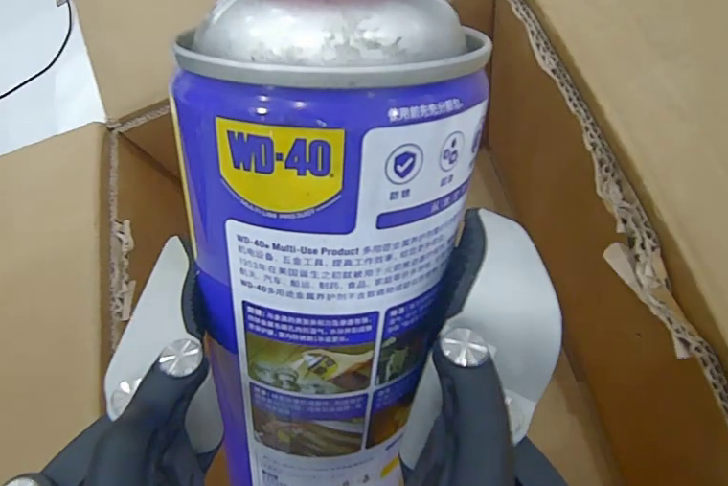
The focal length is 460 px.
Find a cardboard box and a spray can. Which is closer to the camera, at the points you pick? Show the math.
Cardboard box: at (710, 128), depth ≈ 14.6 cm
Spray can: at (331, 90), depth ≈ 7.2 cm
Depths: 7.2 < 14.6
Closer to the camera: spray can
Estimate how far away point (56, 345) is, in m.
0.219
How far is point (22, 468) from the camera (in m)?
0.201
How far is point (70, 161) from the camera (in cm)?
25.9
